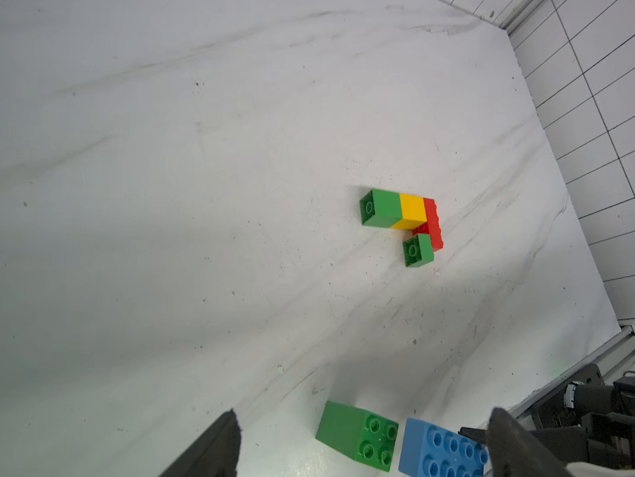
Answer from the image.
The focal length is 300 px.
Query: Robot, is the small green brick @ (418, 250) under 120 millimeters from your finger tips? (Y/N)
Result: N
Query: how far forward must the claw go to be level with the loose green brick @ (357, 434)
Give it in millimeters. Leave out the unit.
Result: 78
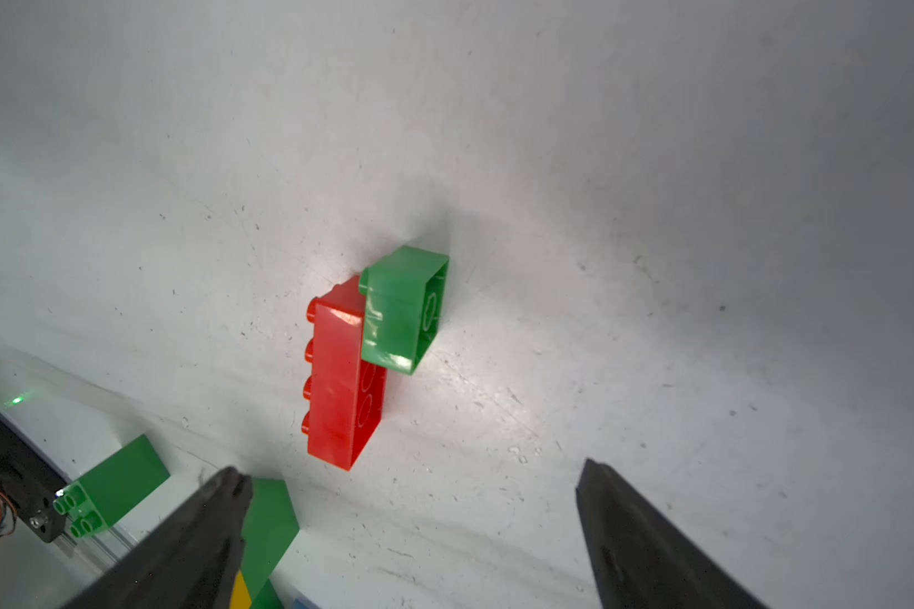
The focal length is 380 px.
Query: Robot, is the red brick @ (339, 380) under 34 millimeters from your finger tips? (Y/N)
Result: N
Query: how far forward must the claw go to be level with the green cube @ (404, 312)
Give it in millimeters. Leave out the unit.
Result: 41
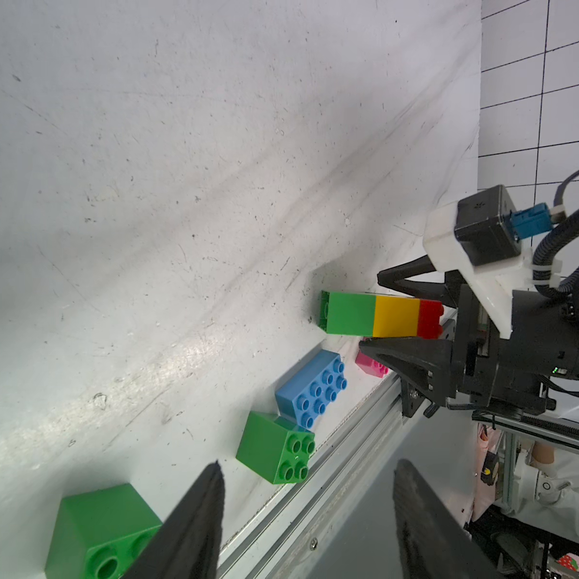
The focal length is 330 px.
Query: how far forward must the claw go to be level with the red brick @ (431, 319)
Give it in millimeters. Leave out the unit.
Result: 168
